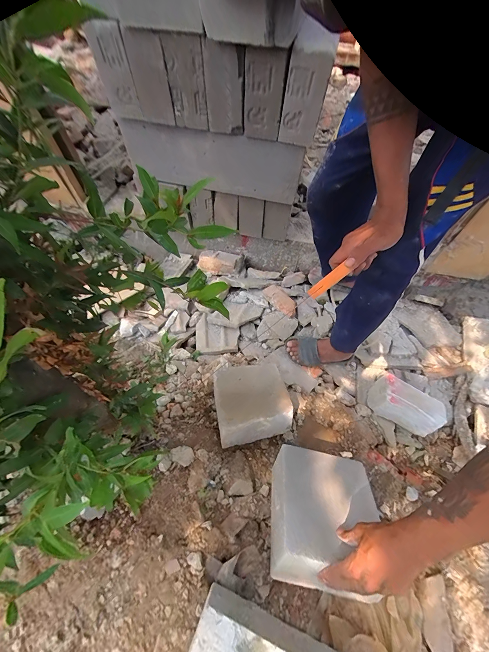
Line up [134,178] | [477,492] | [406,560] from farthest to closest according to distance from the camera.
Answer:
1. [134,178]
2. [406,560]
3. [477,492]

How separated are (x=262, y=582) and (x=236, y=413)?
32.1cm

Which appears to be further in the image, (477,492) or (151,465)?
(151,465)

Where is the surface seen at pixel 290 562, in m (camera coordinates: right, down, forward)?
(0.079, 0.403, 0.448)

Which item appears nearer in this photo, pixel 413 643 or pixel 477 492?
pixel 477 492

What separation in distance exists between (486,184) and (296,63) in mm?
495

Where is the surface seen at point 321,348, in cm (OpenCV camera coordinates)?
(26.9, 7.8, 91.1)

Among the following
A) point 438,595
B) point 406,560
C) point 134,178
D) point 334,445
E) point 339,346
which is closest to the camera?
point 406,560

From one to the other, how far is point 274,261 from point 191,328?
505 mm

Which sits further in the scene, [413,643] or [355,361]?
[355,361]

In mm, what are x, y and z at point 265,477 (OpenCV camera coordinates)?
(52, 378, 654)

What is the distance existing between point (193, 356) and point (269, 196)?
62.9 centimetres

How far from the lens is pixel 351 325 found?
0.77 metres

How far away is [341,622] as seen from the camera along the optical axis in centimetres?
45.5

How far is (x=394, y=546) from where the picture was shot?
374mm

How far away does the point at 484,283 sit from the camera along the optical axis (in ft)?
3.46

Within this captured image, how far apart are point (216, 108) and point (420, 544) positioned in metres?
1.01

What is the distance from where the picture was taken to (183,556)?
0.50m

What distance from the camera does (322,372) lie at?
95.4 centimetres

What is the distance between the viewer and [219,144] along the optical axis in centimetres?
80.8

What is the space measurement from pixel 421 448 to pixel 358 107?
95.8cm

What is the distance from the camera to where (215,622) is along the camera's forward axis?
0.38m

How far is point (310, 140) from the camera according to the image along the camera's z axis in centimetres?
73.7
